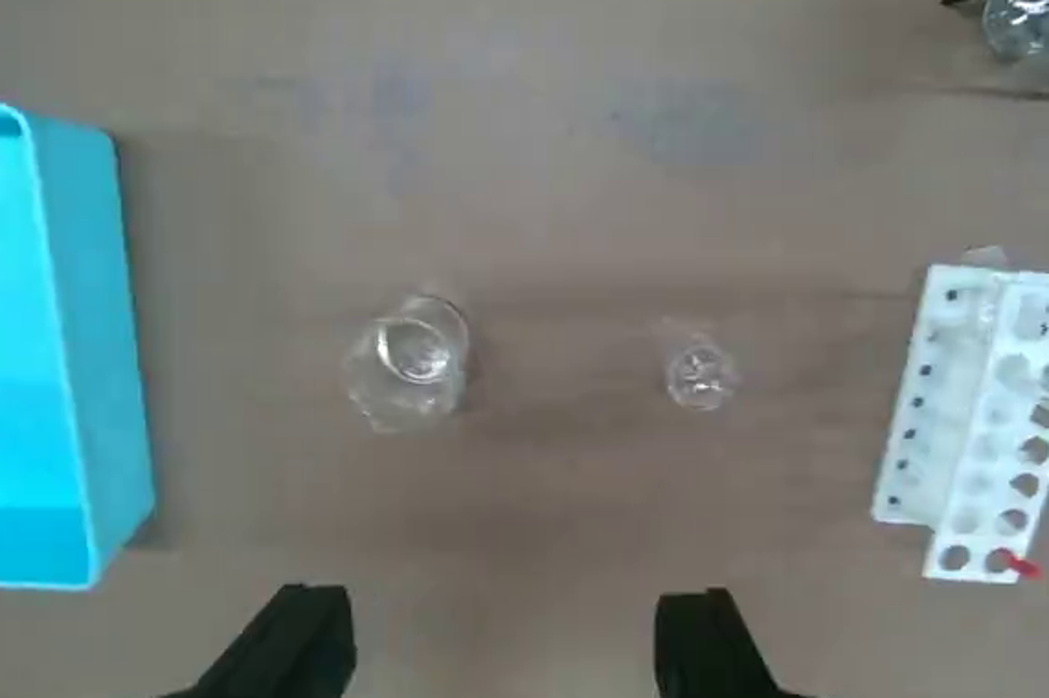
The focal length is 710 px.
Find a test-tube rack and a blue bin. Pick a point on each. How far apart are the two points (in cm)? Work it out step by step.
Test-tube rack: pixel (981, 425), depth ≈ 48.6 cm
Blue bin: pixel (33, 355), depth ≈ 55.4 cm
Gap across the image ≈ 70.6 cm
Depth gap = 55.4 − 48.6 = 6.8 cm
Straight-line distance = √(gap across the image² + depth gap²) = √(70.6² + 6.8²) = 70.9 cm
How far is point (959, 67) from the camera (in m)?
0.51
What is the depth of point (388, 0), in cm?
48.8
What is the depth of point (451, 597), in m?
0.62
